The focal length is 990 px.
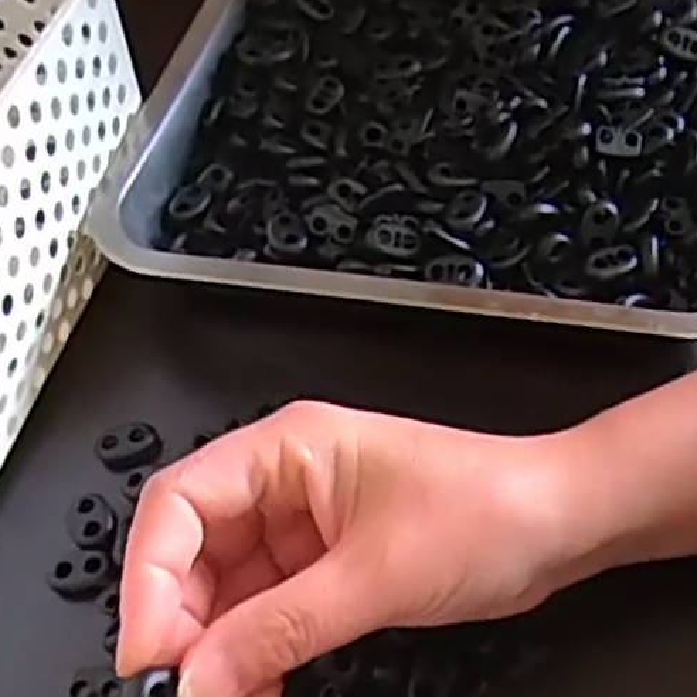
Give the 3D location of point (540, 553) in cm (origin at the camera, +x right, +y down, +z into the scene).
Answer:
(4.9, 5.2, 24.9)

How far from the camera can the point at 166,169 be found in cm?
45.1

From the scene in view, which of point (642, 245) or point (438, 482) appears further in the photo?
point (642, 245)

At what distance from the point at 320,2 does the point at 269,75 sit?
64mm

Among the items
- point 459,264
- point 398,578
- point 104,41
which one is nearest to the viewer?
point 398,578

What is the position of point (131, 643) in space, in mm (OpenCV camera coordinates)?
(-49, 67, 230)

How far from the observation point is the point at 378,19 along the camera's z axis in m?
0.50

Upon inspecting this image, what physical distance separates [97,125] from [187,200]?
4.8 centimetres

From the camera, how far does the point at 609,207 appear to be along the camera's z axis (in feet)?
1.24

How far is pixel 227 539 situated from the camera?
27.0cm

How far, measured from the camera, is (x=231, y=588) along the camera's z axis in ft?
0.89

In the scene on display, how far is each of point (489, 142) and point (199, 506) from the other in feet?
0.71

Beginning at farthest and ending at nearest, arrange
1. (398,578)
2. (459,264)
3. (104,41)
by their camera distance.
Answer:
(104,41) → (459,264) → (398,578)

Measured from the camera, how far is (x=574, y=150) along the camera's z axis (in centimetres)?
38.8

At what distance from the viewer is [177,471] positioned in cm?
24.8

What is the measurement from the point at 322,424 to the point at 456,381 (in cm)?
16.7

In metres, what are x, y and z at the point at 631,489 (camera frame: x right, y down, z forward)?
(0.076, 0.038, 0.260)

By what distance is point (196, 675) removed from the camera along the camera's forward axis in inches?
9.00

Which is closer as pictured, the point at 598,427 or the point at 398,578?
the point at 398,578

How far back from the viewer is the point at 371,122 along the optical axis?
0.44m

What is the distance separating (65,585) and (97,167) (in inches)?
6.71

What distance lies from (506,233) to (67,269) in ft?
0.58

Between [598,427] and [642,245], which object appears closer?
[598,427]
